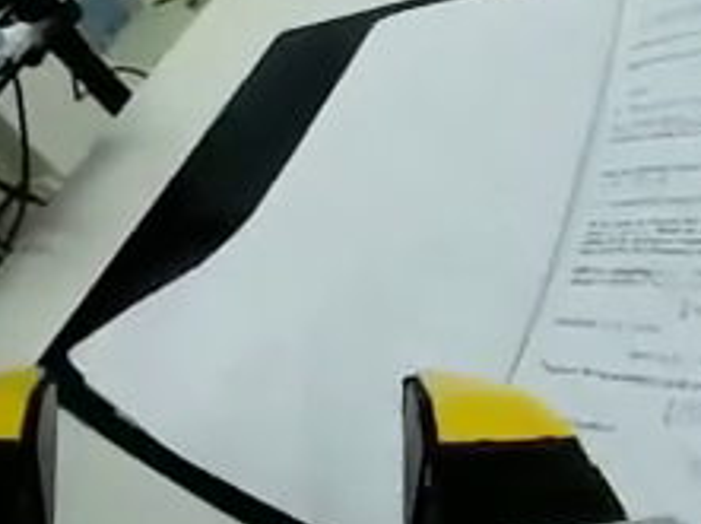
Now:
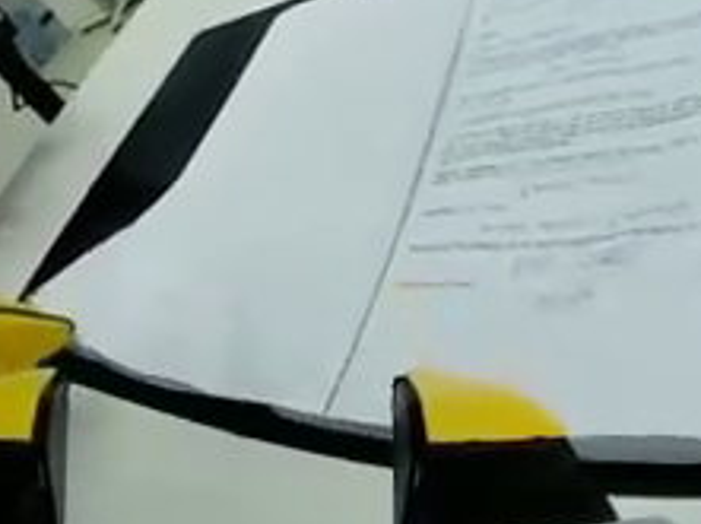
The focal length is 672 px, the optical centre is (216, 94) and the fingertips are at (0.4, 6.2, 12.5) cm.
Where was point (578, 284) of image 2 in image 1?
out of view
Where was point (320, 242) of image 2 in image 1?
[425, 333]
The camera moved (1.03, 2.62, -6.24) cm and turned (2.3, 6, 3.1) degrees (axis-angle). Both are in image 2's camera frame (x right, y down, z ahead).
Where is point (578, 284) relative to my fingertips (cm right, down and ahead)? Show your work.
In image 1: out of view, so can't triangulate
Depth ≈ 18.1 cm
Right of the camera ≈ 11.3 cm
Down from the camera ≈ 5.9 cm
Offset = (right, down, depth) - fingertips = (11.3, 5.9, 18.1) - (0.4, 6.2, 12.5) = (10.9, -0.3, 5.6) cm
Between the fingers? no
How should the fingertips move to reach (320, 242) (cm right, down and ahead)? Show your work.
In image 1: (425, 333)
Lens distortion: too large to triangulate
Depth ≈ 28.2 cm
Right of the camera ≈ 4.5 cm
Down from the camera ≈ 6.4 cm
Offset = (right, down, depth) - fingertips = (4.5, 6.4, 28.2) - (0.4, 6.2, 12.5) = (4.1, 0.2, 15.7) cm
Between the fingers? no
